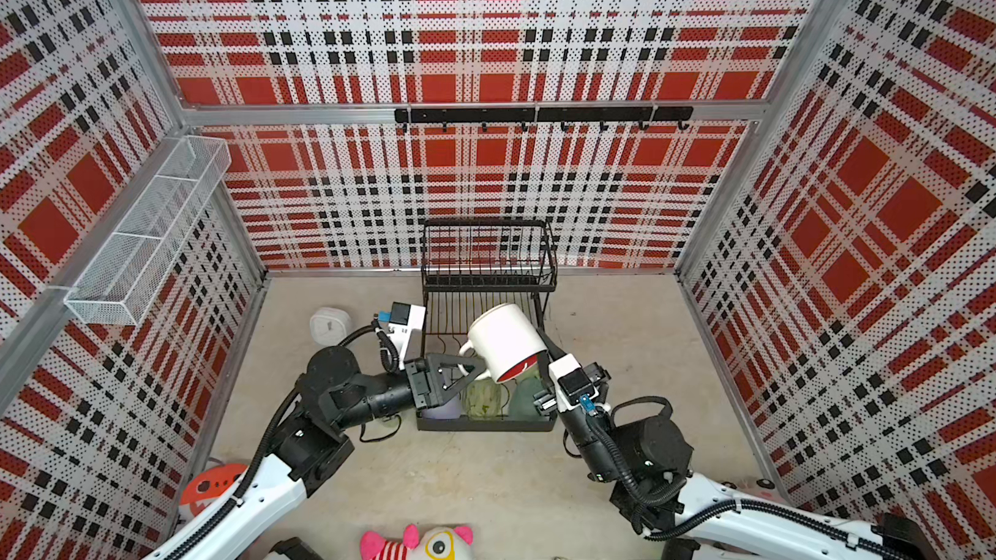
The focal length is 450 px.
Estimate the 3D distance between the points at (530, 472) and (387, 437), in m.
0.40
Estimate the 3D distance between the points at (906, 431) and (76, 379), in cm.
124.2
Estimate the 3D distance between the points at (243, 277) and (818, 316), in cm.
130.4
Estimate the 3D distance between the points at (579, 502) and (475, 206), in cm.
71.6
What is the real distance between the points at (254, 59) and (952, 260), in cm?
114.8
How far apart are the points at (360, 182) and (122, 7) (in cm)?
50.2
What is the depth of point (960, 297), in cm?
59.1
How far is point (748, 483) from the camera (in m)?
0.84
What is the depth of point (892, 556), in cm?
41.6
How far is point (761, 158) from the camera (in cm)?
96.5
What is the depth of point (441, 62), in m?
0.85
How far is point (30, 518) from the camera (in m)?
0.60
